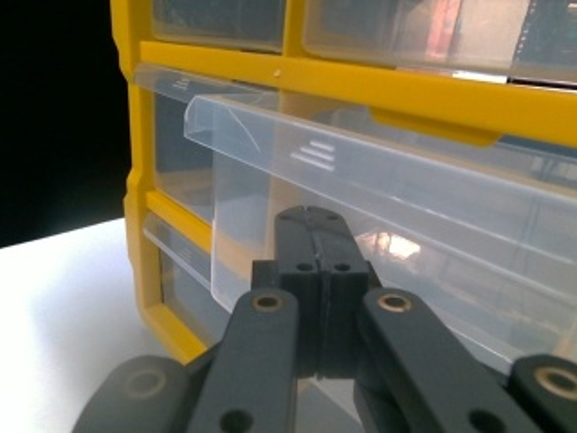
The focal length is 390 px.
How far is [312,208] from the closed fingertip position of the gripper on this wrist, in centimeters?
2.0

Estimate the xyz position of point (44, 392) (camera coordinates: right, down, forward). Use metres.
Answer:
(-0.159, 0.114, 0.247)

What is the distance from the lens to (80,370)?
266 millimetres

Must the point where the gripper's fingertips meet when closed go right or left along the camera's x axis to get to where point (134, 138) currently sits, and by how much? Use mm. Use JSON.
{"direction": "left", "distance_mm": 106}

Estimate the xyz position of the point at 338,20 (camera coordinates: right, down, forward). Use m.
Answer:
(0.018, -0.070, 0.140)

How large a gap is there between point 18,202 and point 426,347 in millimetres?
575

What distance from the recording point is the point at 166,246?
24.5 centimetres

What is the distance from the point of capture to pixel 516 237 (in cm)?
7.7

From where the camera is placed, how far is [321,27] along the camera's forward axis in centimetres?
14.4

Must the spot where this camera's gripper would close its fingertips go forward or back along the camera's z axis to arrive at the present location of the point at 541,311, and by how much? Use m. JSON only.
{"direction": "back", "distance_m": 0.026}

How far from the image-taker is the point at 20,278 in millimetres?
353

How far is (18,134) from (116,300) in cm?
29.7

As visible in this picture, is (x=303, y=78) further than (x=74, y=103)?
No

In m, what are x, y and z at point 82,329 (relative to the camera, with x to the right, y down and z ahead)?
(-0.163, 0.089, 0.302)

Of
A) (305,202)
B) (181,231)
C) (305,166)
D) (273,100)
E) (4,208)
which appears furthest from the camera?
(4,208)

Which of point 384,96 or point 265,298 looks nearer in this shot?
point 265,298

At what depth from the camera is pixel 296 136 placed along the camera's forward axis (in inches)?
4.10

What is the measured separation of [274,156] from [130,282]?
0.300 m

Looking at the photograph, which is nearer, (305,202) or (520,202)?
(520,202)

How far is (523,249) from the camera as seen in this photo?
7.7 cm

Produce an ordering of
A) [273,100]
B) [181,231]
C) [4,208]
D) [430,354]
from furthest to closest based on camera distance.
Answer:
[4,208] > [181,231] > [273,100] > [430,354]

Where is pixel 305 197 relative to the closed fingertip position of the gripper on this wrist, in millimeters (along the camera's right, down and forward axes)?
(2, -13, 21)

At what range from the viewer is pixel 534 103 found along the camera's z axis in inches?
3.79

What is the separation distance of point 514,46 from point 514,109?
1.9cm

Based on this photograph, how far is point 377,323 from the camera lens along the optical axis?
68mm

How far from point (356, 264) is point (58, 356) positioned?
10.87 inches
